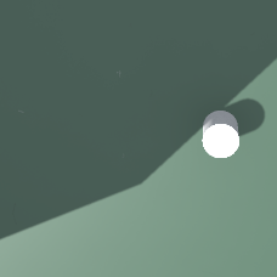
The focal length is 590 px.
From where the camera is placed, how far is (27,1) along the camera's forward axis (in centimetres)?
24.2

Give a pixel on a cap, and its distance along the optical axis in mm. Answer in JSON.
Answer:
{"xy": [220, 134], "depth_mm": 235}

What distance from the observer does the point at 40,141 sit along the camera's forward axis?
26.3cm

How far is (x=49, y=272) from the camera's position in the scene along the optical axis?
288 millimetres

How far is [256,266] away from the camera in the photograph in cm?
27.5

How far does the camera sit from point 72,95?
254mm
